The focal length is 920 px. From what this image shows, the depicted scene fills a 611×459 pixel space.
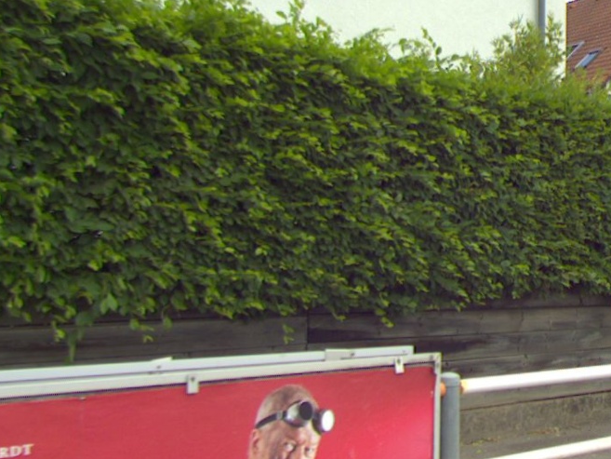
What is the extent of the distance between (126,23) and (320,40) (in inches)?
45.8

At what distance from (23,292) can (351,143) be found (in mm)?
2064

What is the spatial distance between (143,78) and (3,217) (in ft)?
3.31

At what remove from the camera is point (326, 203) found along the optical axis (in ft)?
18.6

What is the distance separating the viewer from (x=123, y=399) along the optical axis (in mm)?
5328

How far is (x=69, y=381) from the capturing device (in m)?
4.93

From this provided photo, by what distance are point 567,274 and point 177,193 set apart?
3159mm

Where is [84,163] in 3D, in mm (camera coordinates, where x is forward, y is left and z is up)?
(4842, 1072, 309)

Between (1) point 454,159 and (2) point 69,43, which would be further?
(1) point 454,159

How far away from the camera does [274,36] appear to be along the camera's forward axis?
5.31 m

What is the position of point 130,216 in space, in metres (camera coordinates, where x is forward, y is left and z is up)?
(4.97, 0.88, 0.06)

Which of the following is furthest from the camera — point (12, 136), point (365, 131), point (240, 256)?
point (365, 131)

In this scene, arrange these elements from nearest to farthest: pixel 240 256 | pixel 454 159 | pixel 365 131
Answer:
pixel 240 256, pixel 365 131, pixel 454 159

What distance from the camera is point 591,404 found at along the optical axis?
749 centimetres

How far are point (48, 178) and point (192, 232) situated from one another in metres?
0.77

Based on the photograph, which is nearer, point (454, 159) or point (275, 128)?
point (275, 128)

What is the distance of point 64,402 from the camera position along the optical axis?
515cm

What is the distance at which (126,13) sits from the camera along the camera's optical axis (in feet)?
15.9

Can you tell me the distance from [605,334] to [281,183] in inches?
143

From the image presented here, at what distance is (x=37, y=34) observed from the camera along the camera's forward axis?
4.72m

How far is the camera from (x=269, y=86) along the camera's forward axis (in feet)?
17.9

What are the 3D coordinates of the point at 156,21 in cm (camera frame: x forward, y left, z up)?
(501, 75, 103)

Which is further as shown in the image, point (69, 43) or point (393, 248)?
point (393, 248)
